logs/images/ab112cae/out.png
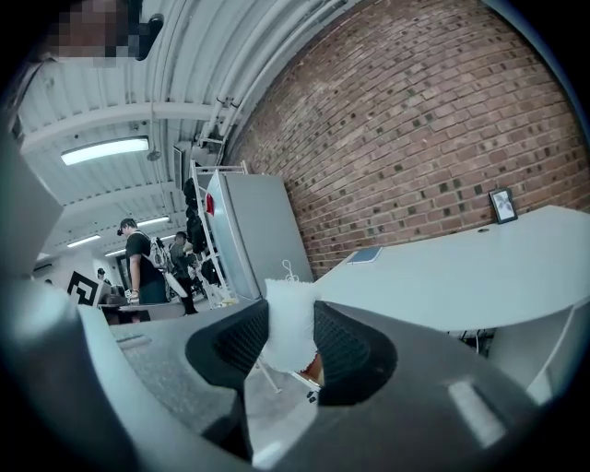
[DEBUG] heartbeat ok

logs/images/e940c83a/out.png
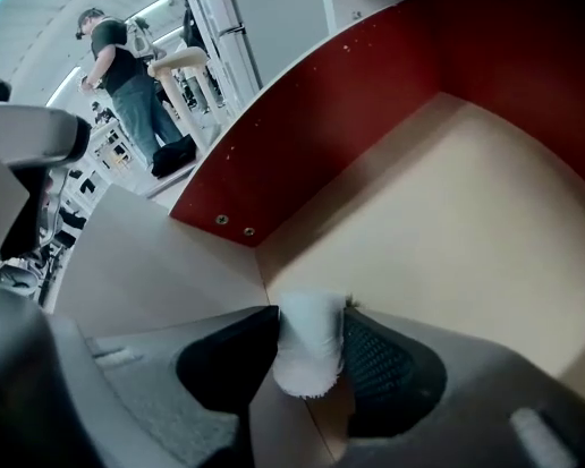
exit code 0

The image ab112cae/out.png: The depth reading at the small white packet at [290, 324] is 10.0 cm.
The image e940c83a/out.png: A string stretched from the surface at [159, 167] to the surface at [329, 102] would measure 58.4 cm.
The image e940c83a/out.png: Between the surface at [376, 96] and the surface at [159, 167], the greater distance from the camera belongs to the surface at [159, 167].
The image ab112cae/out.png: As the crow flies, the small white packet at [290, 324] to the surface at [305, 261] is 104.3 cm.
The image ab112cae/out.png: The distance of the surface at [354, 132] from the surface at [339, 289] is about 88.3 cm.
